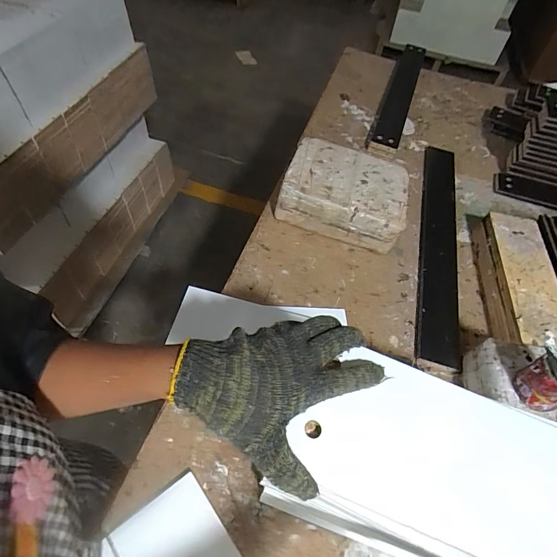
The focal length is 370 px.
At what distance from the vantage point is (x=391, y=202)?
689mm

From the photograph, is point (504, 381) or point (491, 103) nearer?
point (504, 381)

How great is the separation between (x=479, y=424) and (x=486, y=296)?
0.424 metres

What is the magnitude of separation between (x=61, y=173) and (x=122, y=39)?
0.381 metres

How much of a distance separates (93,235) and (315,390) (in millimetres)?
1202

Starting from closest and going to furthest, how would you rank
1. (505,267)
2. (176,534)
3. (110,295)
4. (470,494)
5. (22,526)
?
1. (22,526)
2. (470,494)
3. (176,534)
4. (505,267)
5. (110,295)

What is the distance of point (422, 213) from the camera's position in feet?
2.678

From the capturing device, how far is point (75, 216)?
115.2 cm

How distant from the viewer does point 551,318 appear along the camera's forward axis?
24.55 inches

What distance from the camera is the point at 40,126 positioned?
2.833 feet

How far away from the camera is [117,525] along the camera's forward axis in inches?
17.73

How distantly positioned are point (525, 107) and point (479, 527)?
0.999 meters

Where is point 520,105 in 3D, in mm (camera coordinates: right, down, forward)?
(622, -443, 938)

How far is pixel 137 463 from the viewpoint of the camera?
0.494m

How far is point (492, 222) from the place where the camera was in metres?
0.730

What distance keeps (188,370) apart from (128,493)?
31.4 cm

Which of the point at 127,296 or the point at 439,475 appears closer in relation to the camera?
the point at 439,475

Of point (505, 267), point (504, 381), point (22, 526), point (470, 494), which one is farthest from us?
point (505, 267)

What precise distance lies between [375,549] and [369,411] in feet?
0.868

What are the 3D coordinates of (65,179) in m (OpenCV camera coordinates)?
(-0.568, -0.265, 0.976)

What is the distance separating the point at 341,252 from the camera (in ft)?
2.428

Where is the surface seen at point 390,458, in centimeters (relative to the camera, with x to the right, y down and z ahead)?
(10.7, 17.2, 34.9)
